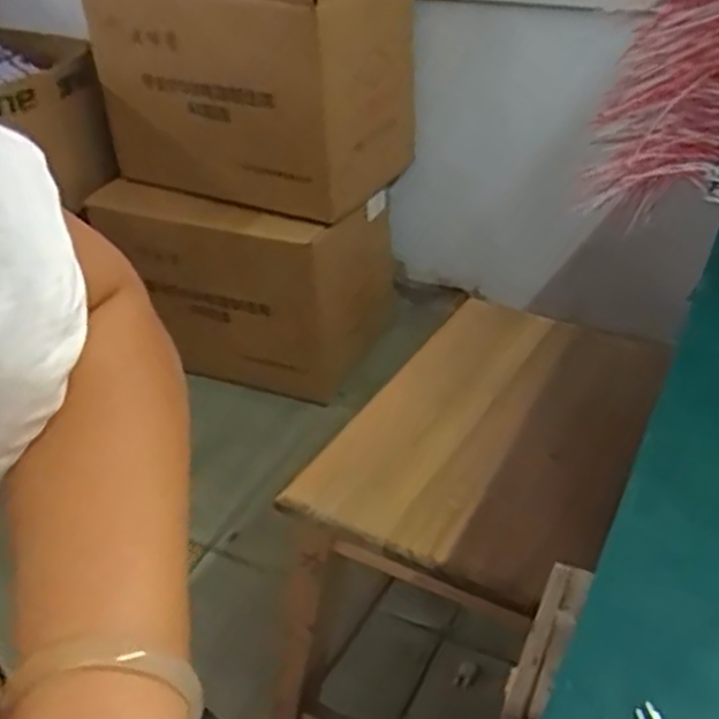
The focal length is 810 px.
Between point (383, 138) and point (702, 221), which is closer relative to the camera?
point (702, 221)

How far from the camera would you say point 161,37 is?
1.345 metres

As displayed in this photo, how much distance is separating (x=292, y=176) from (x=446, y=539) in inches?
34.12

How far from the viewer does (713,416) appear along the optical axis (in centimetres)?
40.2

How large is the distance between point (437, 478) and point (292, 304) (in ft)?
2.632

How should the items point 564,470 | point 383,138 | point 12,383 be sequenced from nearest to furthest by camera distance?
1. point 12,383
2. point 564,470
3. point 383,138

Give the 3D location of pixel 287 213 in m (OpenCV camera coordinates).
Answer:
(-0.119, -0.245, 1.386)

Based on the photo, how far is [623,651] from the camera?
0.304 metres

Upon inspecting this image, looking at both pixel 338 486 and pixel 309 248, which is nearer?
pixel 338 486

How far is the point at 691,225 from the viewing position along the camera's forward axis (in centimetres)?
133.8

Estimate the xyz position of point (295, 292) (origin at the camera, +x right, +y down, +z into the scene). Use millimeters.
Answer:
(-110, -117, 1433)

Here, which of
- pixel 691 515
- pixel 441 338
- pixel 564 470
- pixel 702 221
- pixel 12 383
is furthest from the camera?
pixel 702 221

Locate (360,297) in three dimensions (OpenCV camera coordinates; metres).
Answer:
(0.003, -0.115, 1.521)

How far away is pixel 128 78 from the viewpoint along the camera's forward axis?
1436 mm

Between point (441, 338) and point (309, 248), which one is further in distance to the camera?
point (309, 248)

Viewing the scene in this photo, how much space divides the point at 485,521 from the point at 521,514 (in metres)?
0.029

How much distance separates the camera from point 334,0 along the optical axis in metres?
1.326

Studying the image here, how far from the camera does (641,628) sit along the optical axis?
313 mm

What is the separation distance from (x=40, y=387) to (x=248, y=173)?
1151 mm

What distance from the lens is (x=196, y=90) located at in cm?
136.0

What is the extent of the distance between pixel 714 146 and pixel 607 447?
9.85 inches

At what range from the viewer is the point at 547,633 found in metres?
0.360

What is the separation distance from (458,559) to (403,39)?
3.432 feet
